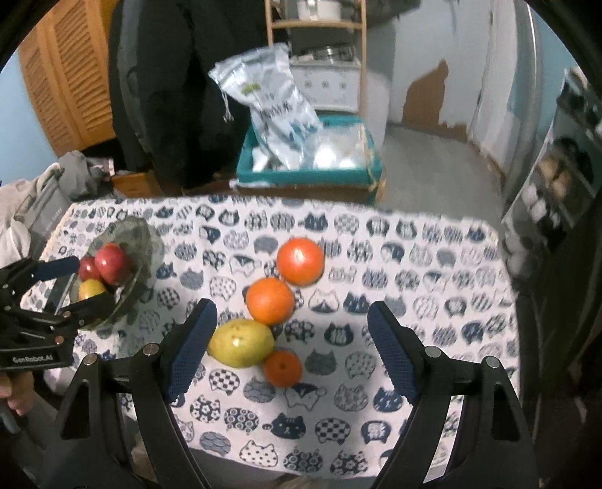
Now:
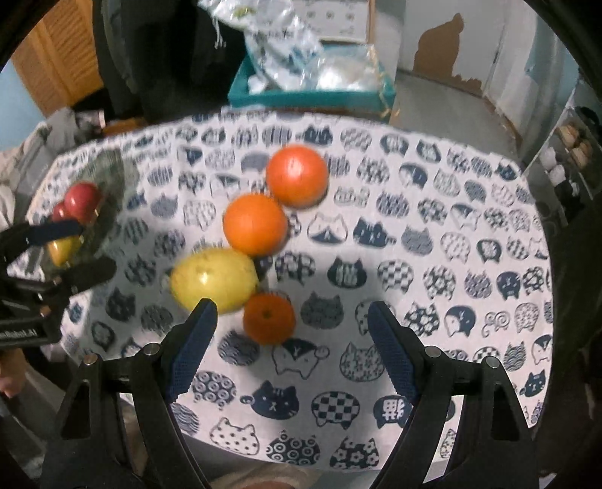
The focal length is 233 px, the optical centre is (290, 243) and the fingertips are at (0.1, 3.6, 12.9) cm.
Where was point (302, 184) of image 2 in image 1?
[305, 270]
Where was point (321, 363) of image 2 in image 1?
[320, 399]
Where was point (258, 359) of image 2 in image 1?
[274, 397]
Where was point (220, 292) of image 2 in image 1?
[247, 352]
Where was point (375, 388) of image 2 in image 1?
[362, 415]
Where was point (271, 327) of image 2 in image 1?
[284, 375]
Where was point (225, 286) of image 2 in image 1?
[251, 347]
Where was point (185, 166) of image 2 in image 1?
[206, 243]
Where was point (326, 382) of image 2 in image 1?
[324, 412]
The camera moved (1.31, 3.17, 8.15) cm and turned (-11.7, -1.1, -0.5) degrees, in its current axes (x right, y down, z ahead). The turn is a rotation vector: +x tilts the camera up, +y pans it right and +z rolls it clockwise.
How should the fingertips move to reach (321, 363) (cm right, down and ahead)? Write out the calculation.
In image 1: (320, 399)
Lens distortion: too large to triangulate
Estimated depth ≈ 18.2 cm
Right of the camera ≈ 2.6 cm
Down from the camera ≈ 10.5 cm
From the fingertips = (right, down, depth) − fingertips = (2.6, 10.5, 18.2) − (0.1, 3.6, 12.9) = (2.5, 6.9, 5.3) cm
Would the fingertips close on that exact spot? no
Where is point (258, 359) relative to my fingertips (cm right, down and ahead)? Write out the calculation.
In image 1: (274, 397)
Lens distortion: too large to triangulate
Estimated depth ≈ 18.8 cm
Right of the camera ≈ -2.9 cm
Down from the camera ≈ 10.3 cm
From the fingertips = (right, down, depth) − fingertips = (-2.9, 10.3, 18.8) − (0.1, 3.6, 12.9) = (-3.0, 6.7, 5.9) cm
Would the fingertips close on that exact spot? no
